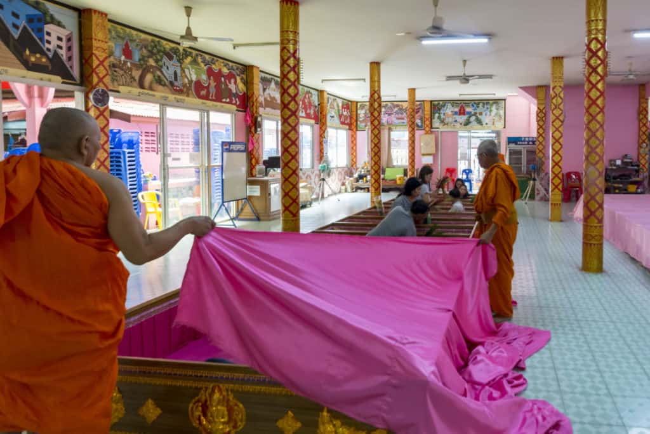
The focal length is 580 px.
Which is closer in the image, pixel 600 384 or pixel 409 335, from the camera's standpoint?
pixel 409 335

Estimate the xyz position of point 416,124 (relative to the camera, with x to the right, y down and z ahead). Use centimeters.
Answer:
(350, -351, 2220)

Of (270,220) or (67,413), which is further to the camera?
(270,220)

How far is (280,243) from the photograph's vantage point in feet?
11.5

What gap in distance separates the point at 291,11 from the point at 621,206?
261 inches

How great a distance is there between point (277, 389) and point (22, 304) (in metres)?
1.03

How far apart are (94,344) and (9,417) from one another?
409 mm

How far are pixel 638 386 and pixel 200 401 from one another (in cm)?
287

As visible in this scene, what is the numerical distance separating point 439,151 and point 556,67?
30.6ft

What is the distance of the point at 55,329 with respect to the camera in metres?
2.08

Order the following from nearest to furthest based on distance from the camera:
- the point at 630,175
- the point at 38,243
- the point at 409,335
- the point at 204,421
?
1. the point at 38,243
2. the point at 204,421
3. the point at 409,335
4. the point at 630,175

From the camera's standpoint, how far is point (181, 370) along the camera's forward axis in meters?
2.49

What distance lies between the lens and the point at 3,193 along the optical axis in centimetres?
200

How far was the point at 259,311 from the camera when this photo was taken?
271cm

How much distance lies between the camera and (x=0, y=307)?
2.11m

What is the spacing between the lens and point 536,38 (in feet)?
36.1

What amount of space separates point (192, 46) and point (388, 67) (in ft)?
17.5

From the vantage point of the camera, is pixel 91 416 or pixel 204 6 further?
pixel 204 6

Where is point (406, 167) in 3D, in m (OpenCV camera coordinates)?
(3.18, -1.93, 22.66)

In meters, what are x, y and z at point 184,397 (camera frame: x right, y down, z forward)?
(-0.60, 0.77, 2.48)

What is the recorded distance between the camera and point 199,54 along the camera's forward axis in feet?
38.2

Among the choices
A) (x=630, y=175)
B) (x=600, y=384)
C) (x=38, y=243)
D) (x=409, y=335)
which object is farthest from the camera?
(x=630, y=175)

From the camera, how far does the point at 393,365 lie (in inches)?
92.6
